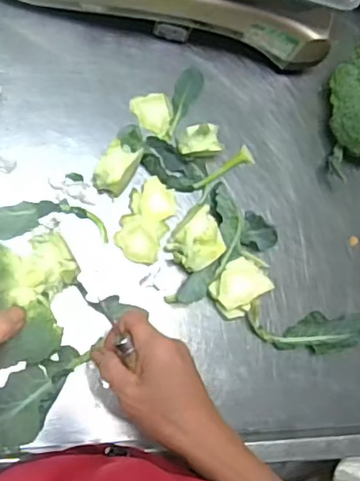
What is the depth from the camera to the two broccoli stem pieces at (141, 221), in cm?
55.7
